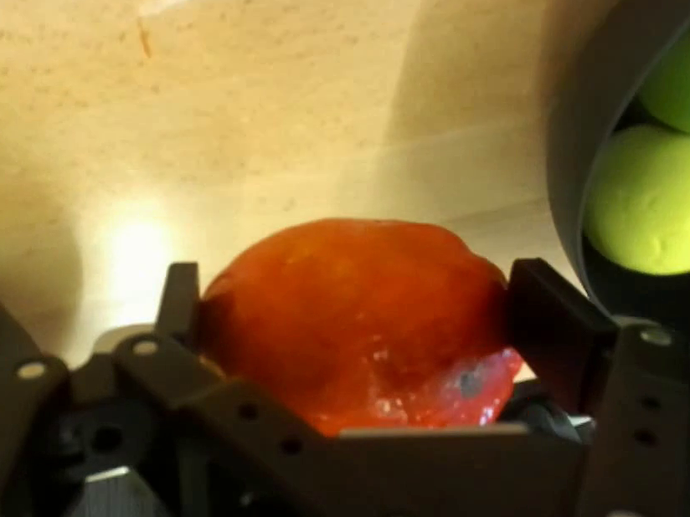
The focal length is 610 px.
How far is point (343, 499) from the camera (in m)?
0.074
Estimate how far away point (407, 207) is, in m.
0.270
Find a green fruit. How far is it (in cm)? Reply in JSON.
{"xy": [674, 189], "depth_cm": 22.0}
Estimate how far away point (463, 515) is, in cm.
8.0
